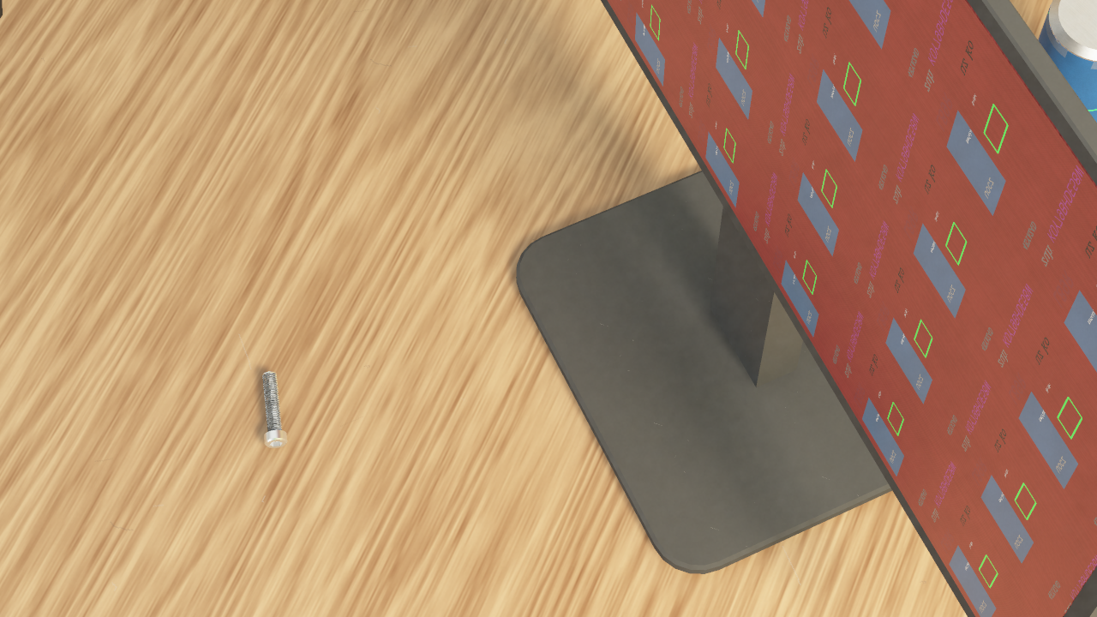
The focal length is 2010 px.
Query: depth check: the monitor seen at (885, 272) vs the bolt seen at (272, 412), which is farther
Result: The bolt
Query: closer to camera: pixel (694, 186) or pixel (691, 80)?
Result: Pixel (691, 80)
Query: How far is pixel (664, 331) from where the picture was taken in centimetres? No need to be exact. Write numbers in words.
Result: One hundred twelve centimetres
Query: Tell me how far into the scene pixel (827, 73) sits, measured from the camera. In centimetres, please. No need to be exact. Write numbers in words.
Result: Seventy-nine centimetres
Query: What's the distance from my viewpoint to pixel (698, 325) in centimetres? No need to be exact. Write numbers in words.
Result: One hundred twelve centimetres
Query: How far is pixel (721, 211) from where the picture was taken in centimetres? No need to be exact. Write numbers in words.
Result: One hundred fifteen centimetres
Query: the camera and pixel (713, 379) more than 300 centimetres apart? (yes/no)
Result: No
